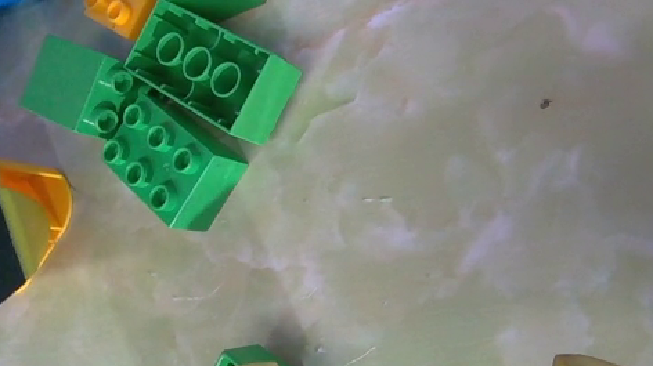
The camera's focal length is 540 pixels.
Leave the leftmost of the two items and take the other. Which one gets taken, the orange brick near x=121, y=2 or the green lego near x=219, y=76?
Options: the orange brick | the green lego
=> the green lego
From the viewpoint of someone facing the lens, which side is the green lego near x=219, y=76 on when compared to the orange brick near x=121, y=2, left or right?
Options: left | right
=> left
